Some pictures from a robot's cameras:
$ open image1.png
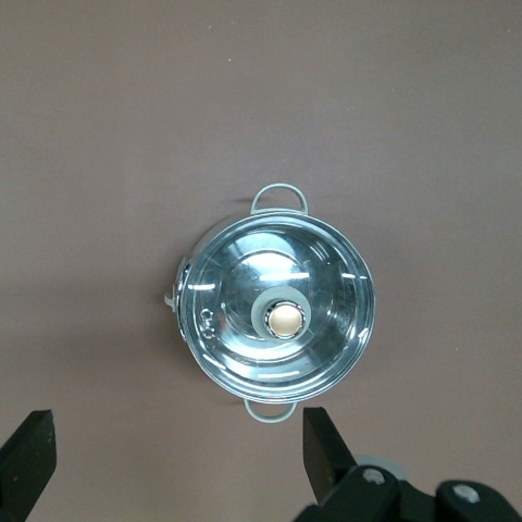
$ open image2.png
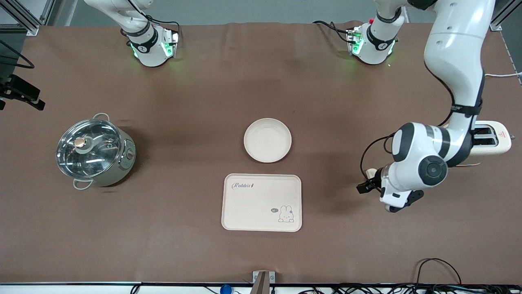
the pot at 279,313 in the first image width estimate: 24.3 cm
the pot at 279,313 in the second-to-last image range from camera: 48.0 cm
